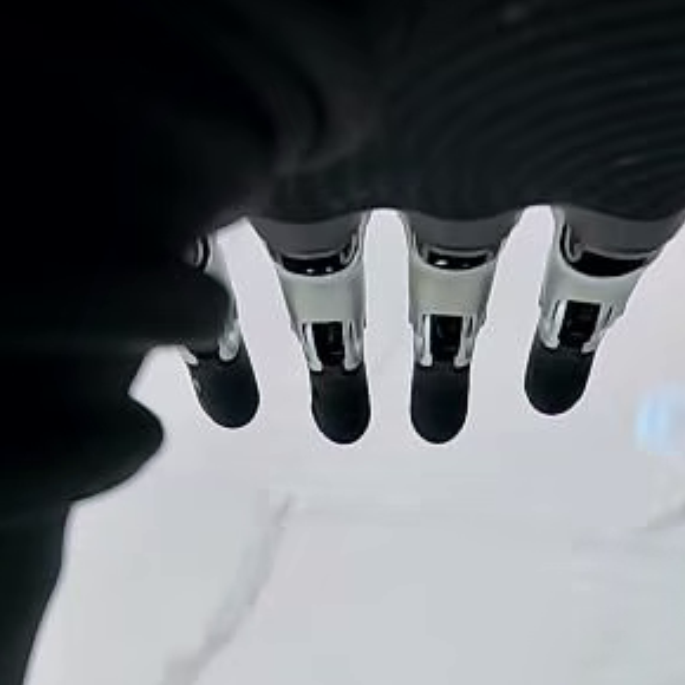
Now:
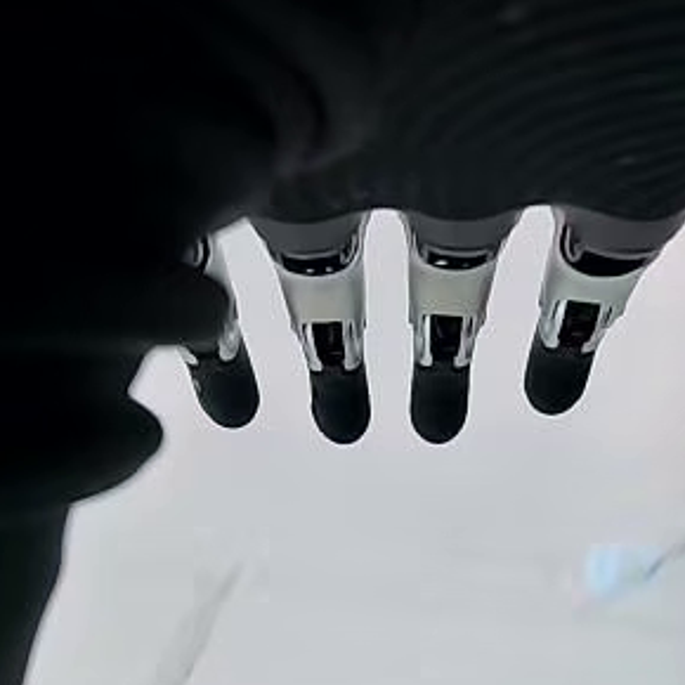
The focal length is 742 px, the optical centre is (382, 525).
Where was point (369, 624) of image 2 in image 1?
[422, 557]
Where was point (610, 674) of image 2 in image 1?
[649, 602]
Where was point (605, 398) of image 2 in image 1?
[650, 342]
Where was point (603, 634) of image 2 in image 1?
[643, 566]
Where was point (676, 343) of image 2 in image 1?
out of view
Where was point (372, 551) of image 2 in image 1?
[422, 489]
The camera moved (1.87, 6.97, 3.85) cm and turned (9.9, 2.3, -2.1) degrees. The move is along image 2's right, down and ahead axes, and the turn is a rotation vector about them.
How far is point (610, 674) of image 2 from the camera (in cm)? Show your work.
Match in image 1: (649, 602)
Lens distortion: small
Without the rotation = (649, 602) rotated by (-9.9, -2.3, 2.1) degrees = (619, 743)
Disparity in y = 743 - 674 = 69 px
Pixels from centre = 743 - 525 = 218 px
Depth = (focal length * move down - pixels from centre * move ahead) / disparity = (742 * 6.97 - 218 * 3.85) / 69 = (5171.74 - 839.3) / 69 = 4332.44 / 69 = 62.8 cm
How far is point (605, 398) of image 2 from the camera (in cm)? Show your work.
Match in image 1: (650, 342)
Lens distortion: small
Without the rotation = (650, 342) rotated by (-9.9, -2.3, 2.1) degrees = (614, 484)
Disparity in y = 484 - 398 = 86 px
Pixels from centre = 484 - 525 = -41 px
Depth = (focal length * move down - pixels from centre * move ahead) / disparity = (742 * 6.97 - (-41) * 3.85) / 86 = (5171.74 - (-157.85)) / 86 = 5329.59 / 86 = 62.0 cm
